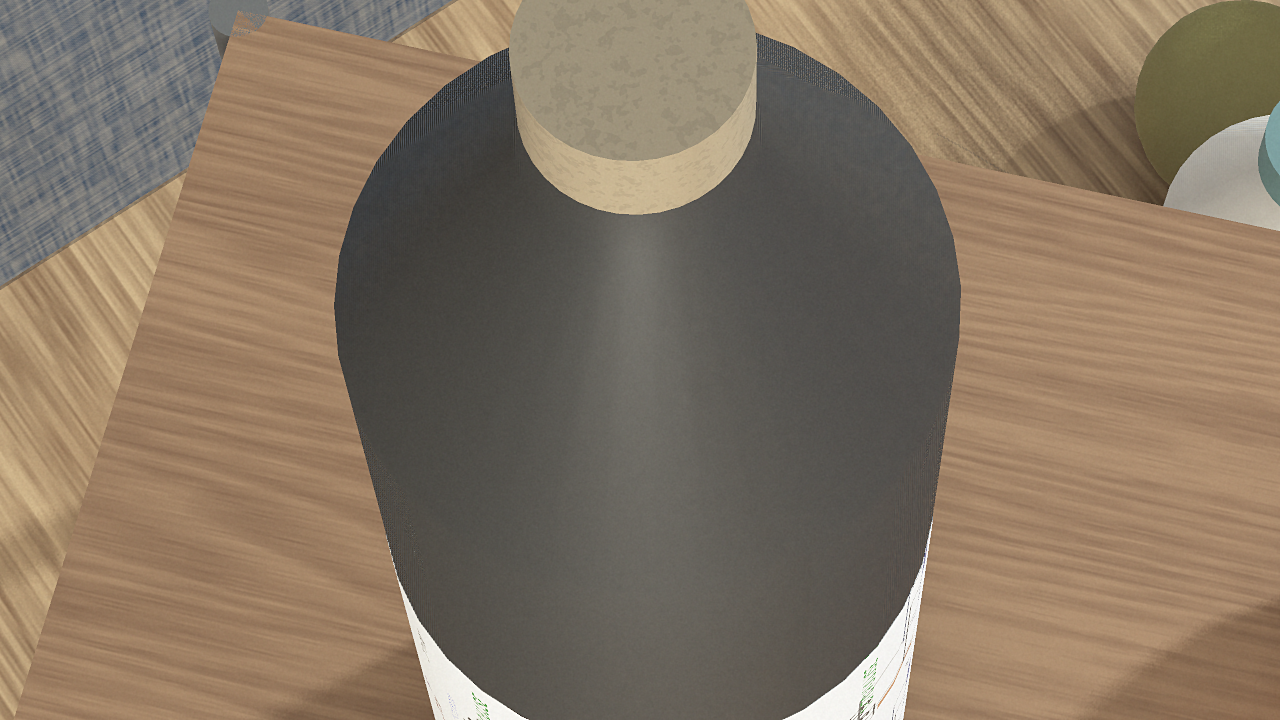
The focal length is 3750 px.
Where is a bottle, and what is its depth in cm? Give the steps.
Pixel: (653, 374)
Edges: (339, 360), (955, 360)
Apparent size = 955 - 339 = 616 px
Physical size ≈ 8.5 cm
Depth = focal length * physical size / apparent size = 3750 * 8.5 / 616 = 51.7 cm
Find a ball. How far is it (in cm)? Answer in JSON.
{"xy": [1207, 79], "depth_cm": 100.5}
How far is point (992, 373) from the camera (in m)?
0.770
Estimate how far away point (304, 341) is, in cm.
77.6
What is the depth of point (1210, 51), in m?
1.008
